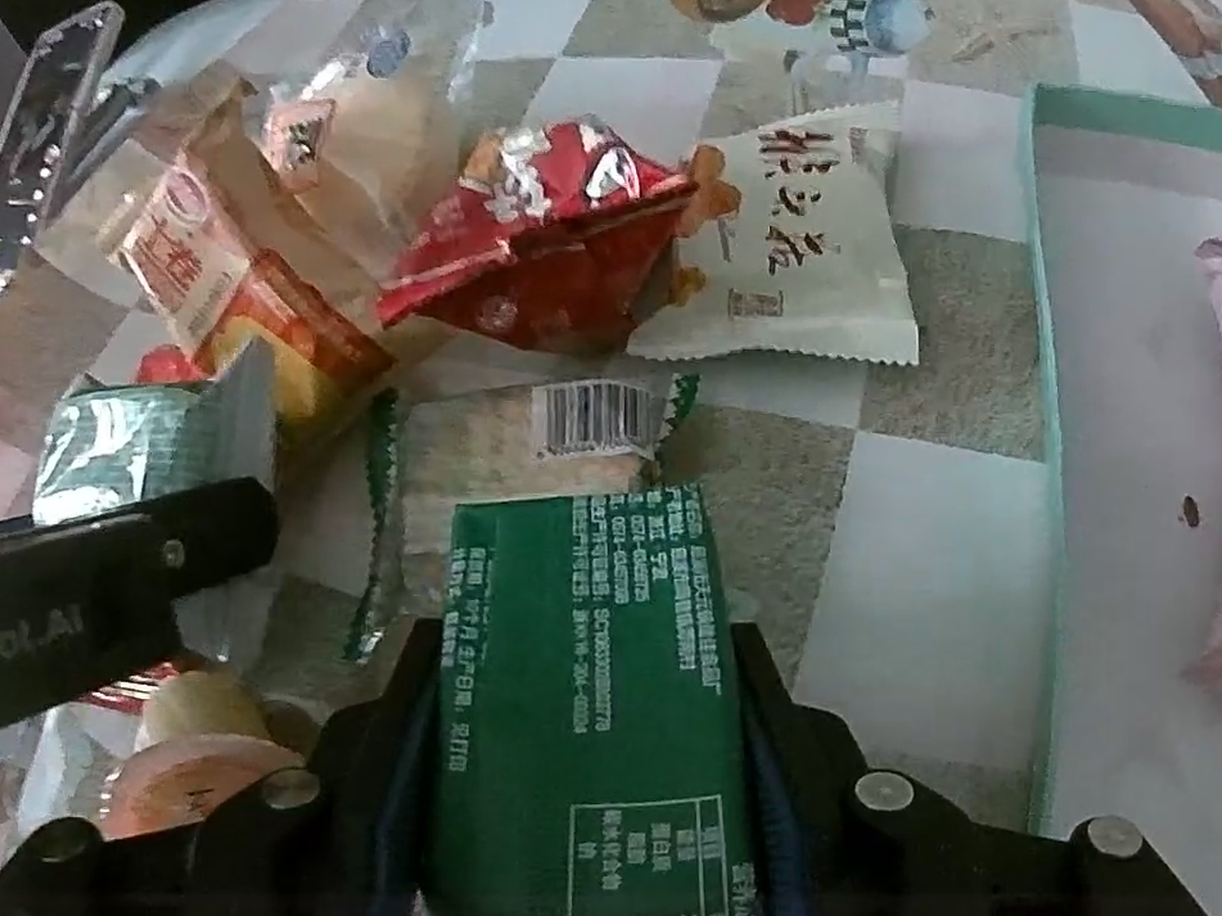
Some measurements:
Operator: By the rule that equal-sized things look smaller with distance, which of two equal-sized objects at these positions would seem largest, the dark green packet at (595, 840) or the red wafer packet at (545, 243)?
Robot: the dark green packet
Operator: Towing the dark green packet at (595, 840) and the red wafer packet at (545, 243) away from the lens together, is the dark green packet at (595, 840) the trailing one?
Robot: yes
